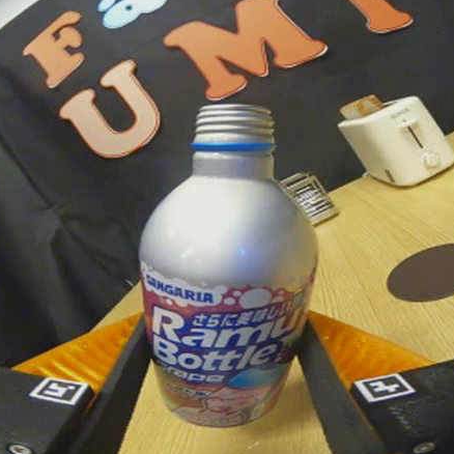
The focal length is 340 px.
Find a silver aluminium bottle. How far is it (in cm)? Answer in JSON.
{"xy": [229, 253], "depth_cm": 10.2}
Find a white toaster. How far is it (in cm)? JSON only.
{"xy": [395, 136], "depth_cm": 51.3}
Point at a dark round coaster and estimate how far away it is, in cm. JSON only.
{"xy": [446, 265], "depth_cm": 29.8}
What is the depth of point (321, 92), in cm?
83.2
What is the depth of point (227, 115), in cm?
11.3
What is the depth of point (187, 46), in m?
0.866
